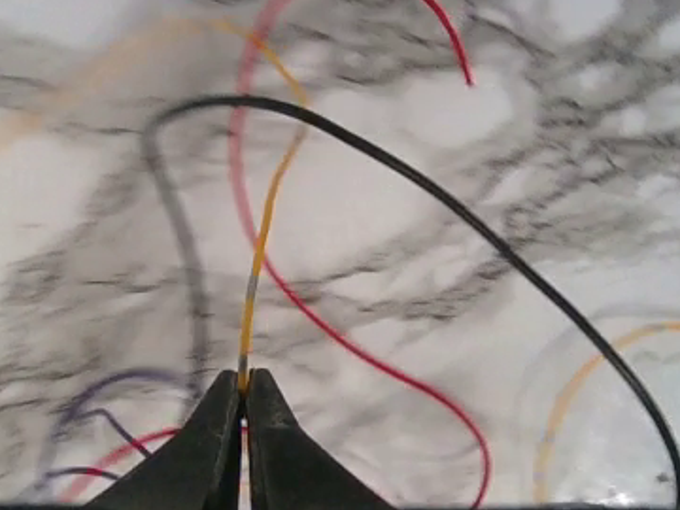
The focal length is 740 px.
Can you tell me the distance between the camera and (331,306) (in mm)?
238

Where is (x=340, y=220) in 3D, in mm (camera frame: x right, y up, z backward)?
(0, 11, -236)

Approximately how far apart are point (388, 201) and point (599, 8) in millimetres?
82

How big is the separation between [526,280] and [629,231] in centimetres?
3.3

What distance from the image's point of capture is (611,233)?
234 mm

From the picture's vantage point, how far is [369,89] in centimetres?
23.1

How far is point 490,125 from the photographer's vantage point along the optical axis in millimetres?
232

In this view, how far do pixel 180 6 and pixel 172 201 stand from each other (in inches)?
2.37

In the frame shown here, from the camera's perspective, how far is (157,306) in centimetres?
24.0

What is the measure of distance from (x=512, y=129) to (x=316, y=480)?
16.7cm

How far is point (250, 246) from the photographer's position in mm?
237

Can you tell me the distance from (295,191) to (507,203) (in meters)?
0.065

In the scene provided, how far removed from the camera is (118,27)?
23.1cm

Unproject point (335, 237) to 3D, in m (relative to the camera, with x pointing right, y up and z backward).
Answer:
(-0.002, 0.005, -0.236)

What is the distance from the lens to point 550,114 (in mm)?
231

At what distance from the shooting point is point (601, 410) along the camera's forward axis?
0.240 m

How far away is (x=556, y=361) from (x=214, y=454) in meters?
0.166

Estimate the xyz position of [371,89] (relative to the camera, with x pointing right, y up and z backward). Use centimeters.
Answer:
(0.9, 5.0, -23.1)
